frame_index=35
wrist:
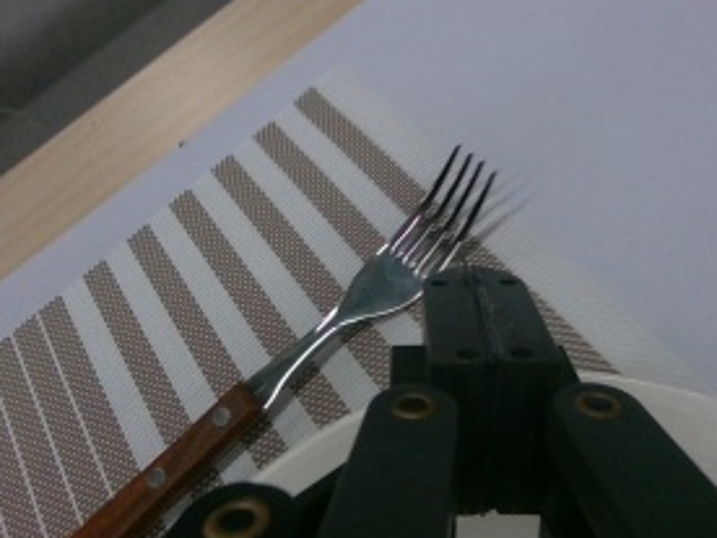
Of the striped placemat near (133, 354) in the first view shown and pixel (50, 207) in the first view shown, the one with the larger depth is pixel (50, 207) in the first view shown.
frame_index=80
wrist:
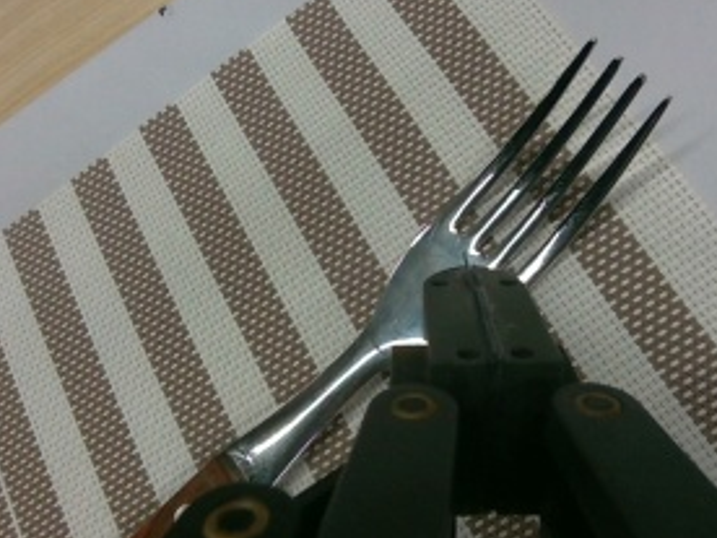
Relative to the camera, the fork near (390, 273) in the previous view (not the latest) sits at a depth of 20.1 cm.
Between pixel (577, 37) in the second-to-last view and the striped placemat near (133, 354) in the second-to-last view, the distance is 22.3 cm.
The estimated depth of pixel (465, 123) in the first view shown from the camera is 23.2 cm.
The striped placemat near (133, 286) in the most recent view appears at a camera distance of 14.2 cm.
